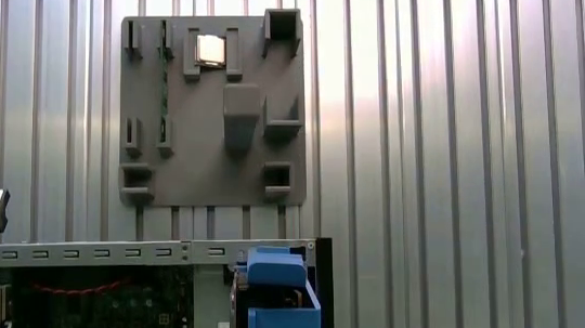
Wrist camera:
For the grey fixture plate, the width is 202 mm.
